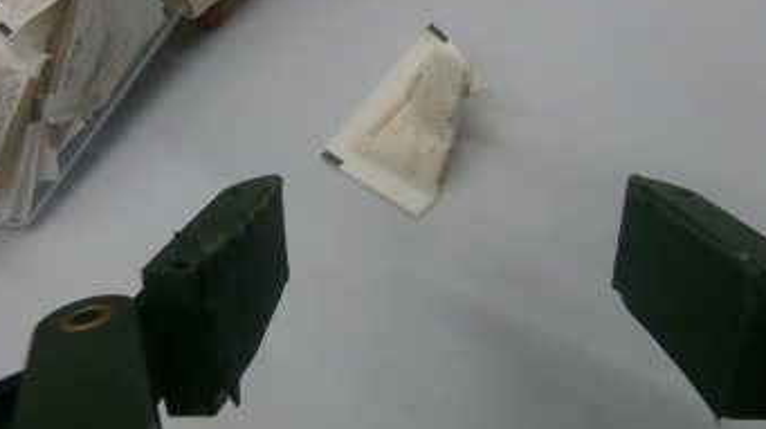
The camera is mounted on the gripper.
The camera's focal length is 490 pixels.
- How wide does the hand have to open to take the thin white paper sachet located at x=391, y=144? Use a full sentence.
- The estimated width of the thin white paper sachet located at x=391, y=144 is 0.055m.
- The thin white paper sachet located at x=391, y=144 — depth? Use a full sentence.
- Relative to the camera, the thin white paper sachet located at x=391, y=144 sits at a depth of 0.179m.
